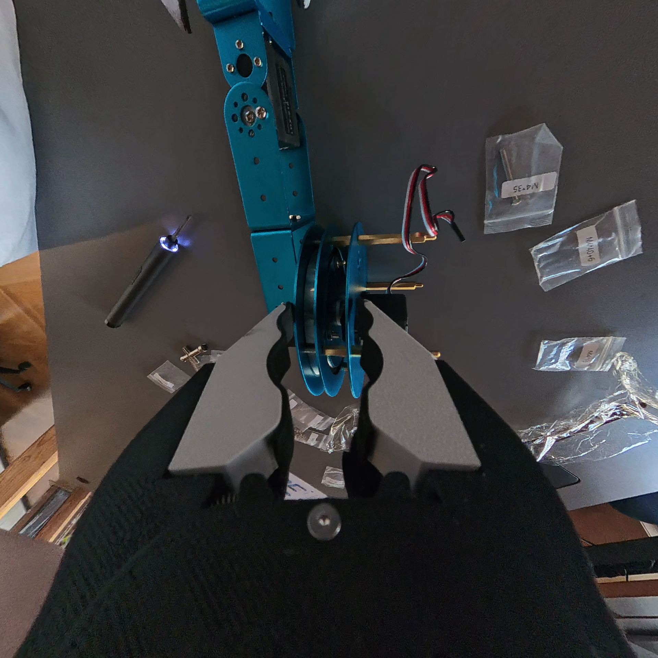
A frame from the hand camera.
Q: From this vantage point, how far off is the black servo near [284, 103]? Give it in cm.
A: 14.9
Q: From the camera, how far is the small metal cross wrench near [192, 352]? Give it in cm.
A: 33.8
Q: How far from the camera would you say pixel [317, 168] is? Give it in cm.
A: 20.2
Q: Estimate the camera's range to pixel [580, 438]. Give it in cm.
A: 30.7
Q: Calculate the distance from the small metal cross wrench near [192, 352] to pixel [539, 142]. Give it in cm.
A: 36.9
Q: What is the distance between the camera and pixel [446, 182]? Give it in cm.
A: 19.3
